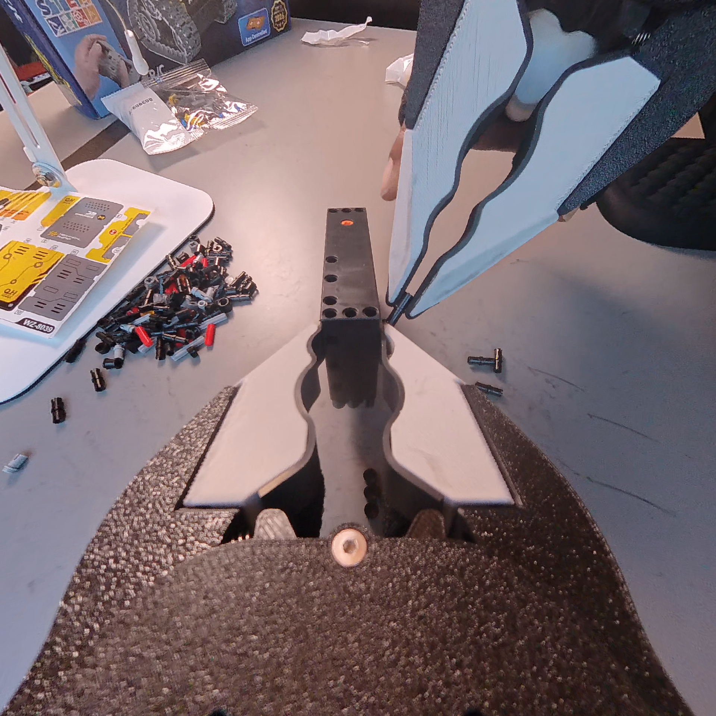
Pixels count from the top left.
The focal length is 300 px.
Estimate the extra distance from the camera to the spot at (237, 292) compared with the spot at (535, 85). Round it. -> 11 centimetres
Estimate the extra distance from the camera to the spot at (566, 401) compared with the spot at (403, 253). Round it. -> 6 centimetres
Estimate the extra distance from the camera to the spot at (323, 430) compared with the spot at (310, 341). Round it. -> 6 centimetres
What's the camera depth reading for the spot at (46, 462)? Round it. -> 17 centimetres
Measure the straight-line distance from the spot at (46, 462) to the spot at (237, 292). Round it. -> 15 centimetres
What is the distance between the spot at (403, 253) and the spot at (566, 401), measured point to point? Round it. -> 14 centimetres
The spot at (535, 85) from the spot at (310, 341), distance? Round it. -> 13 centimetres
